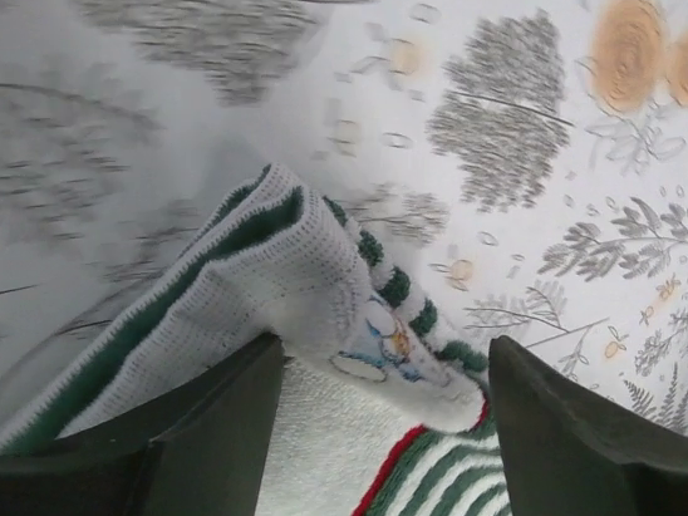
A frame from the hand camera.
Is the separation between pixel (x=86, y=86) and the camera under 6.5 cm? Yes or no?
No
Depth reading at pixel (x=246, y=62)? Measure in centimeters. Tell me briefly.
The estimated depth of pixel (x=246, y=62) from the camera is 13.4 cm.
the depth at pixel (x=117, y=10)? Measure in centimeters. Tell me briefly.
The camera is separated from pixel (x=117, y=10) by 11.9 cm.
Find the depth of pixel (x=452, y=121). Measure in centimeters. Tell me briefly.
Looking through the camera, pixel (x=452, y=121) is about 16.6 cm away.
